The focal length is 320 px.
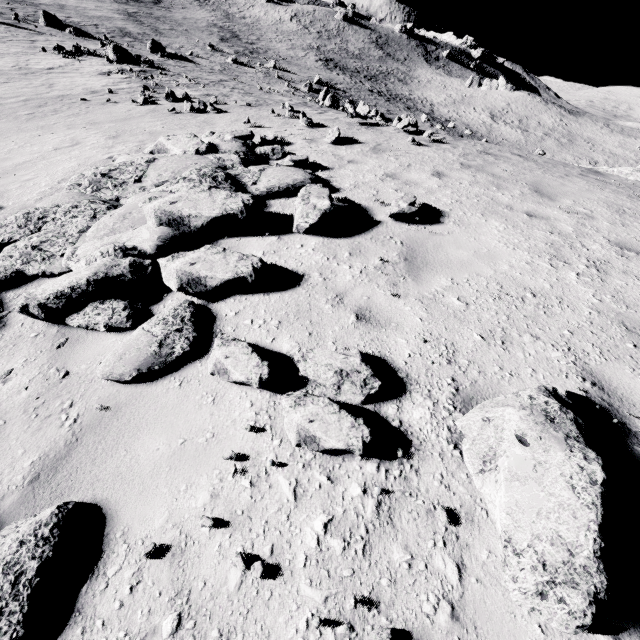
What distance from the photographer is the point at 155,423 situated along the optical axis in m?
2.59

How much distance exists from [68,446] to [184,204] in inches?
134

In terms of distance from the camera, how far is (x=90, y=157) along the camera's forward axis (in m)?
8.12

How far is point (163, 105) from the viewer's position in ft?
45.6

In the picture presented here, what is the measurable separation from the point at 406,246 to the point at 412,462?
3.09m

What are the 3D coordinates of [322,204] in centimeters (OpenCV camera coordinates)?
(4, -171, 473)

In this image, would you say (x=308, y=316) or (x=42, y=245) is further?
(x=42, y=245)

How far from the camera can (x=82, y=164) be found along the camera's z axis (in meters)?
7.74

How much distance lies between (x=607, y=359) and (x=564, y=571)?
2.17 m

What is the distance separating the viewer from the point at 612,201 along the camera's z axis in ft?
19.8

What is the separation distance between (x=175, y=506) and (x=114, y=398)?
47.4 inches

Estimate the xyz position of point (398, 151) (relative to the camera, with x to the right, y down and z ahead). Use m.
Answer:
(2.08, -4.46, 8.46)

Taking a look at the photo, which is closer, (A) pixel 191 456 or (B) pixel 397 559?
(B) pixel 397 559

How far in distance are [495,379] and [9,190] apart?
947 centimetres

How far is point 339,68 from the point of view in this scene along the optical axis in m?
63.7

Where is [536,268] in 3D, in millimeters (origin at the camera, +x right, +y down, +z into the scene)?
(2770, -659, 4094)

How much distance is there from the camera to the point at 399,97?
5716 centimetres

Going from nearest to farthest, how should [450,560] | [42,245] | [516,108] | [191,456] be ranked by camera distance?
[450,560]
[191,456]
[42,245]
[516,108]

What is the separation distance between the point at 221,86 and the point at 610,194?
2549cm

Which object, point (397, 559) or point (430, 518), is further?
point (430, 518)

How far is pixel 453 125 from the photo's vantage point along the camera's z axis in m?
12.3

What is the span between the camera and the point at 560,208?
568 cm

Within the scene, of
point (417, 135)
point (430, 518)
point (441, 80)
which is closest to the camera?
point (430, 518)
